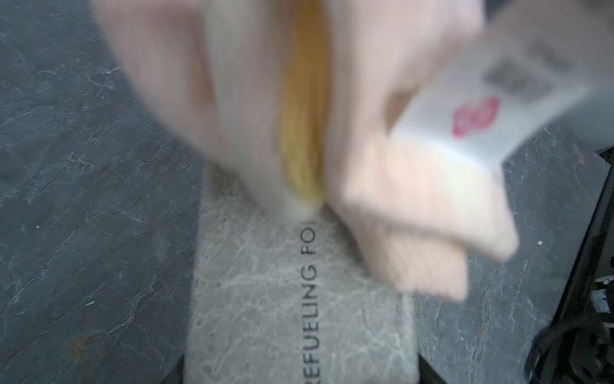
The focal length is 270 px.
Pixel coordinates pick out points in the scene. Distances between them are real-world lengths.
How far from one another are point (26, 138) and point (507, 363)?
0.468 metres

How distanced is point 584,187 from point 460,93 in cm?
50.0

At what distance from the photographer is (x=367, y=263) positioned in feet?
0.250

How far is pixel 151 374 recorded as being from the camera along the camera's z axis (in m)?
0.182

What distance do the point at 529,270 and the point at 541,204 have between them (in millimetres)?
102

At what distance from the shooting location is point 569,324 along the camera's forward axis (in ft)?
0.898

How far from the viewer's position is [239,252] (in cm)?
7.6

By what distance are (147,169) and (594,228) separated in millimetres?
534

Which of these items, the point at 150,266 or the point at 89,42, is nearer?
the point at 150,266

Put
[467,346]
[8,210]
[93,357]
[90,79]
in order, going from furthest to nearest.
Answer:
[90,79]
[467,346]
[8,210]
[93,357]

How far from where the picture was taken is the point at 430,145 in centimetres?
5.8

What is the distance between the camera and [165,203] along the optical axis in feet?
0.779

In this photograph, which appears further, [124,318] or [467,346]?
[467,346]

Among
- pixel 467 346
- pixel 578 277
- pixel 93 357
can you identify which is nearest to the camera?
pixel 93 357

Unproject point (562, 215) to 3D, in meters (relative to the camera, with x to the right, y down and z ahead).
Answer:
(0.331, 0.029, 0.356)

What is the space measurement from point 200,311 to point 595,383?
14.51 inches

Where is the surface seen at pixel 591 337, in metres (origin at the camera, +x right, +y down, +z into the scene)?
(0.282, 0.135, 0.268)

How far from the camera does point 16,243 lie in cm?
19.8

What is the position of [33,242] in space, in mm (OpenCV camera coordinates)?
(-205, 35, 200)

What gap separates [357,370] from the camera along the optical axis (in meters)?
0.071

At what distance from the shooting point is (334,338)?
7.2cm

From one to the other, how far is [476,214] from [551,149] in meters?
0.484

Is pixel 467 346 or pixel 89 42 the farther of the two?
pixel 89 42
